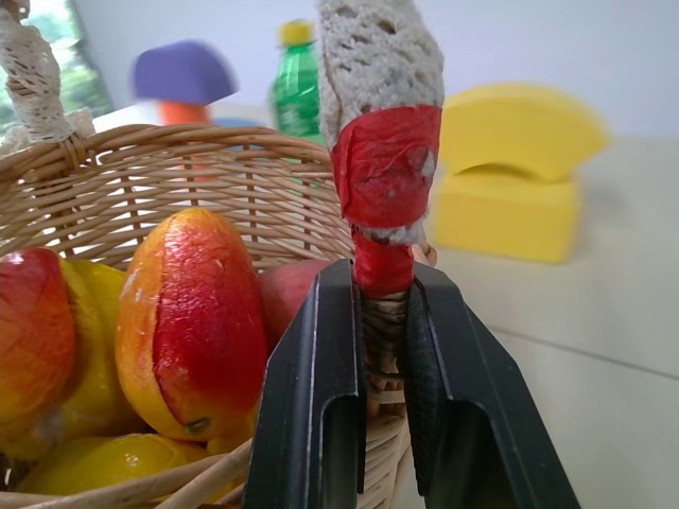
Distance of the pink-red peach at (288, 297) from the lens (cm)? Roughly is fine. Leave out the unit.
17
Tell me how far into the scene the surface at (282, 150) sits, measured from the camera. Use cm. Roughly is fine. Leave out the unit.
22
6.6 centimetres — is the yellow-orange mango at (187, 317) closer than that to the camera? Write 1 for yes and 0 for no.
0
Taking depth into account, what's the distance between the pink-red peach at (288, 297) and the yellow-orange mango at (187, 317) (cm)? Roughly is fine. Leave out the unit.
4
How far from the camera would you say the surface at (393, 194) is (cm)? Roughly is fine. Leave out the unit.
7
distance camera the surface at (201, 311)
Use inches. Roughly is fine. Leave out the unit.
5
